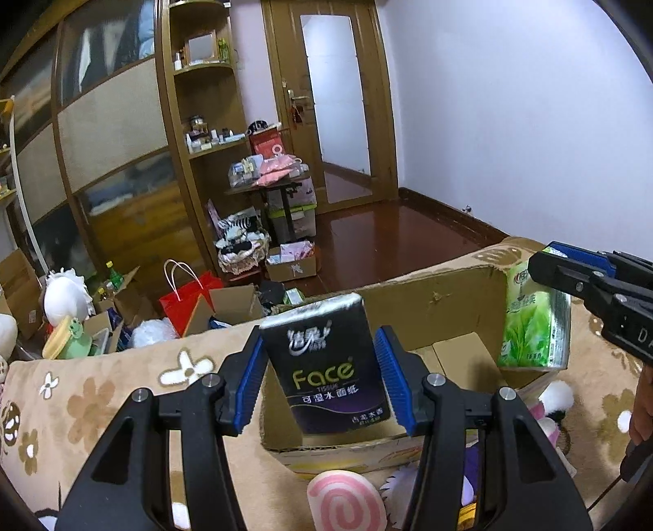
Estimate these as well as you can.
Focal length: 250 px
distance from camera to pixel column 191, row 197 ... 103.4 cm
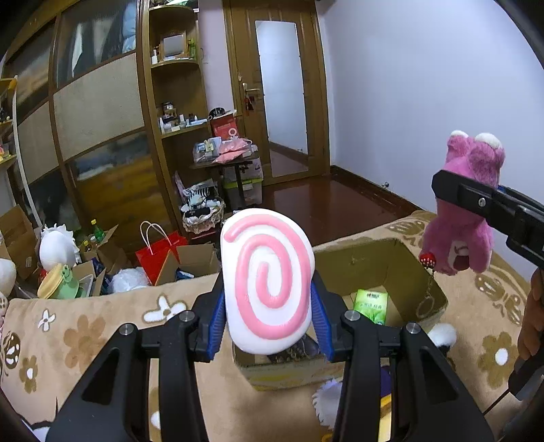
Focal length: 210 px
distance from camera to pixel column 240, row 115 ... 160.7 cm
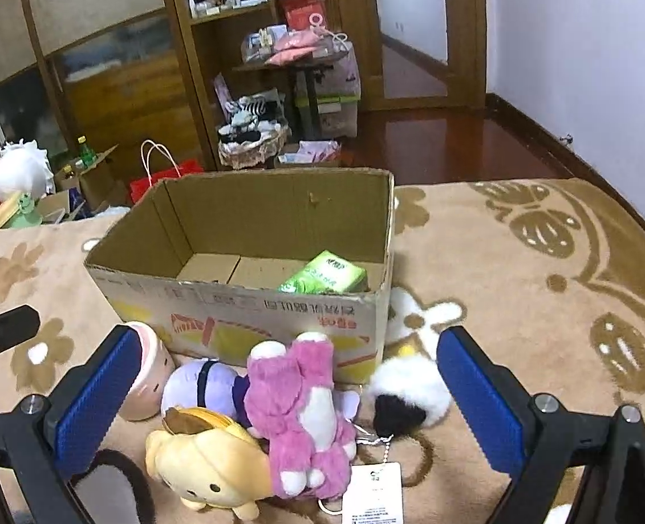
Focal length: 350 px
distance from camera to pixel column 162, row 29 ... 106.8 cm
